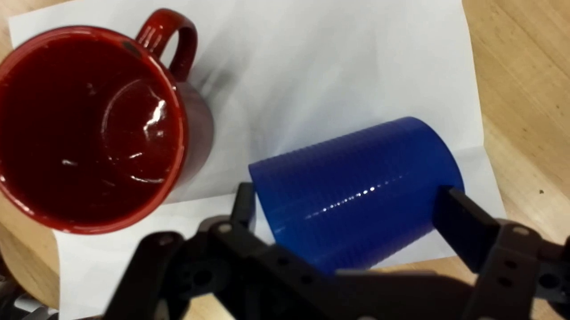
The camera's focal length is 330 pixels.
**Which way should I push the ribbed blue cup to get it farther from the red mug: right or left, from the camera's view?**
Right.

**If pixel size alone were used to judge real size, would that method underestimate or overestimate the ribbed blue cup relative to the red mug?**
Overestimate.

**In image coordinates where x increases rightward, what sign, negative or positive, does the horizontal displacement from the ribbed blue cup to the red mug have?**
Negative.

**If you scatter-plot the objects' pixel coordinates on matplotlib's default y-up axes without inverting them, which of the red mug or the ribbed blue cup is plotted higher?**
The ribbed blue cup.

